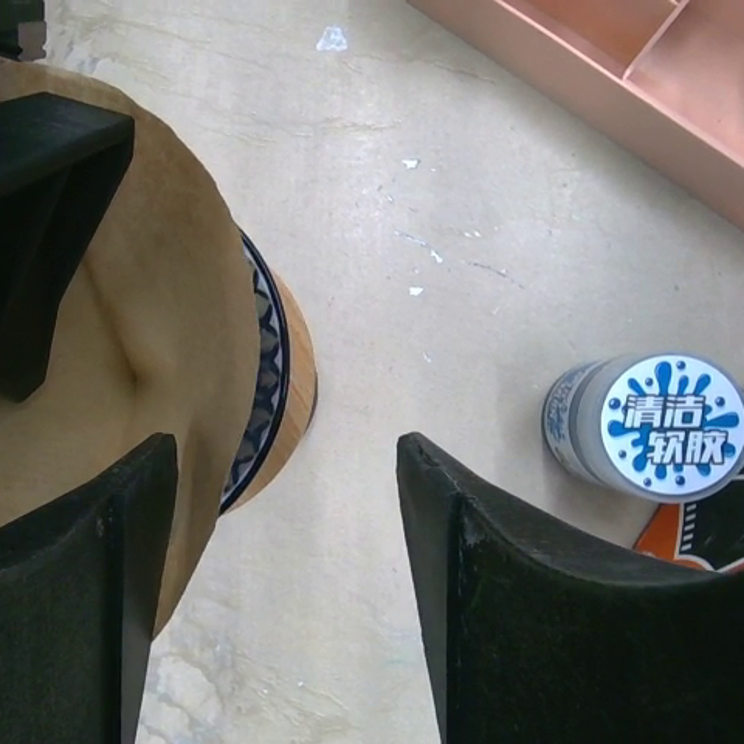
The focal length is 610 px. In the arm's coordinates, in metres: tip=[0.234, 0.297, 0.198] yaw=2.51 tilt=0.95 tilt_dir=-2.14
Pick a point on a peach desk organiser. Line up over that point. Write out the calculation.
Peach desk organiser: pixel (671, 76)
Where the gripper would land: (286, 444)
Error right in the picture ≈ 0.178 m
Error up in the picture ≈ 0.173 m
Picture right, in the arm's axes = (cos(yaw), sin(yaw)) = (cos(2.51), sin(2.51)) = (-0.807, 0.590)
Picture up, in the arm's axes = (-sin(yaw), cos(yaw)) = (-0.590, -0.807)
Move = error right × picture right + error up × picture up = 0.178 × (-0.807, 0.590) + 0.173 × (-0.590, -0.807) = (-0.246, -0.035) m
Goal = tip + move = (0.234, 0.297) + (-0.246, -0.035) = (-0.012, 0.262) m
Length of the move = √((-0.246)² + (-0.035)²) = 0.248 m
Lined up to begin with (within 0.02 m)? 0.248 ≥ 0.02, so no
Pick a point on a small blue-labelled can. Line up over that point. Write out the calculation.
Small blue-labelled can: pixel (654, 427)
Where the gripper would land: (286, 444)
Error right in the picture ≈ 0.143 m
Error up in the picture ≈ 0.001 m
Picture right, in the arm's axes = (cos(yaw), sin(yaw)) = (cos(2.51), sin(2.51)) = (-0.807, 0.590)
Picture up, in the arm's axes = (-sin(yaw), cos(yaw)) = (-0.590, -0.807)
Move = error right × picture right + error up × picture up = 0.143 × (-0.807, 0.590) + 0.001 × (-0.590, -0.807) = (-0.116, 0.084) m
Goal = tip + move = (0.234, 0.297) + (-0.116, 0.084) = (0.118, 0.381) m
Length of the move = √((-0.116)² + 0.084²) = 0.143 m
Lined up to begin with (within 0.02 m)? 0.143 ≥ 0.02, so no
